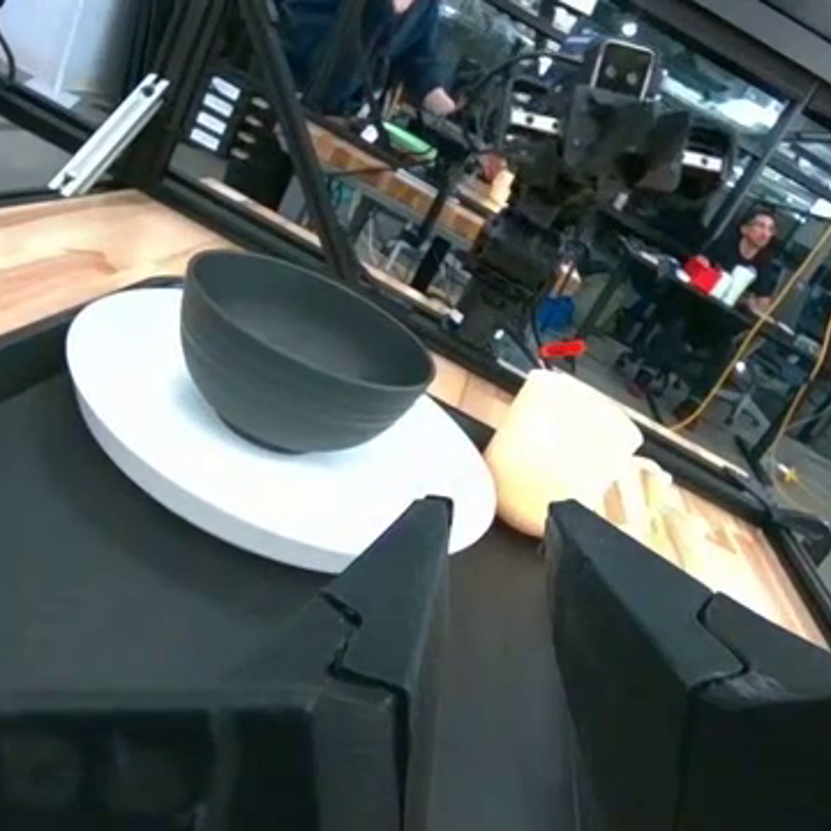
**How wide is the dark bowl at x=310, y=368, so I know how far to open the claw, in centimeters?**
12.8 centimeters

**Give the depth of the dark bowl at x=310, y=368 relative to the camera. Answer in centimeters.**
36.8 centimeters

